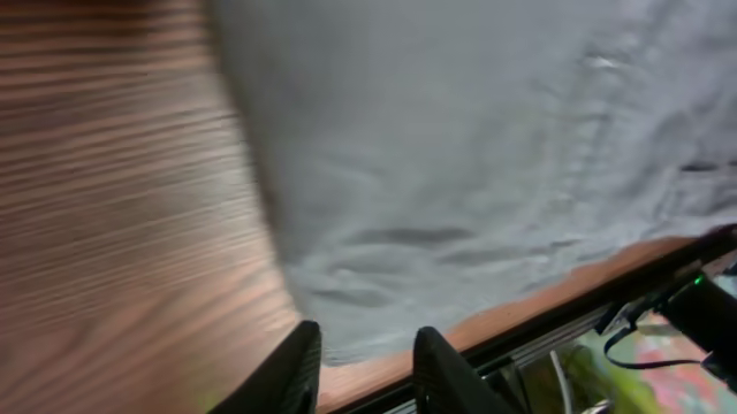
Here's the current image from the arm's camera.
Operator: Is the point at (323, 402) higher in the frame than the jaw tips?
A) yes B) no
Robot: B) no
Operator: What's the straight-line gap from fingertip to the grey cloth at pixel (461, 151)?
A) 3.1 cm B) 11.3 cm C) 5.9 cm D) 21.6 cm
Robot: B) 11.3 cm
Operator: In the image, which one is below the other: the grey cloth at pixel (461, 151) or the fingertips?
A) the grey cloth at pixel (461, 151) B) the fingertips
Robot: B) the fingertips
